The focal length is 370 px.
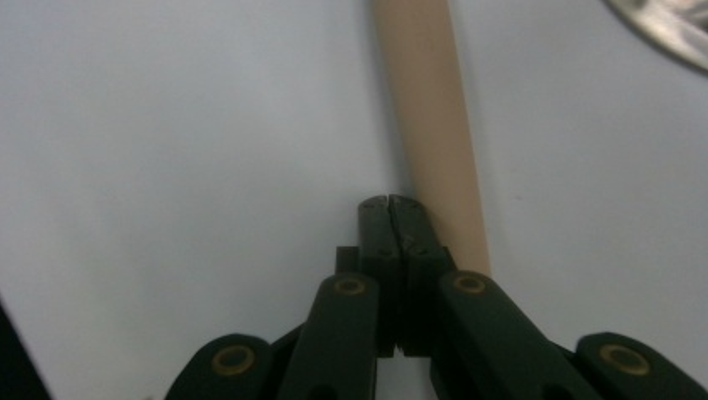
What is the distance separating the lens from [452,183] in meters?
0.091

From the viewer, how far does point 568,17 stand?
0.115 meters

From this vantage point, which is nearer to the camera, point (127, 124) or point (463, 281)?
point (463, 281)

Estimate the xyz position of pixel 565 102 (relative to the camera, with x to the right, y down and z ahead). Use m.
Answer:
(0.066, -0.031, 0.114)

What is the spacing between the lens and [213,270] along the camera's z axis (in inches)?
4.56

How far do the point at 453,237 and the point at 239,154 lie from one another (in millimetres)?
71

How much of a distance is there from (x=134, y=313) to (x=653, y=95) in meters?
0.177

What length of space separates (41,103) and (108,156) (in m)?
0.029

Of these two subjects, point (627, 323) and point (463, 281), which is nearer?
point (463, 281)

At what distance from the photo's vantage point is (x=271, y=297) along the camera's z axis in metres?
0.115

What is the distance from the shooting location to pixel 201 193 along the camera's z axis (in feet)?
0.384

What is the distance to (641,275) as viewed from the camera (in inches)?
4.37

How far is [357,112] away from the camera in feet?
0.382

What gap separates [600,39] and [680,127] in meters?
0.036

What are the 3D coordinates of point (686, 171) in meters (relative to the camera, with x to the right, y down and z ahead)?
(0.102, -0.009, 0.112)

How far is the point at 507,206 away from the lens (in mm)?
113

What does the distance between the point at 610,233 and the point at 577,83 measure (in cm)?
4.8

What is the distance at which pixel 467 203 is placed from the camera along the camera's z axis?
9.4 centimetres

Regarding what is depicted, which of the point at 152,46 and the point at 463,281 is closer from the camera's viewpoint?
the point at 463,281

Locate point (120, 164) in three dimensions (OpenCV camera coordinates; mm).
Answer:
(-76, -12, 118)

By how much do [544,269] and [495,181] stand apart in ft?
0.101
